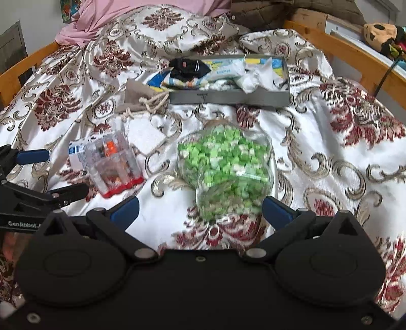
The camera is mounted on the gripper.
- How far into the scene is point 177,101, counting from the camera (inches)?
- around 18.0 inches
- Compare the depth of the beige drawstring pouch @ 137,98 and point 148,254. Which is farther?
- the beige drawstring pouch @ 137,98
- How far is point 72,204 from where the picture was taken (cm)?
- around 24.8 centimeters
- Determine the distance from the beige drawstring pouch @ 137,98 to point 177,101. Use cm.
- around 11.6 centimeters
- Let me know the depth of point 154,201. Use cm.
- around 27.2 centimeters
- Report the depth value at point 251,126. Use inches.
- around 14.7 inches
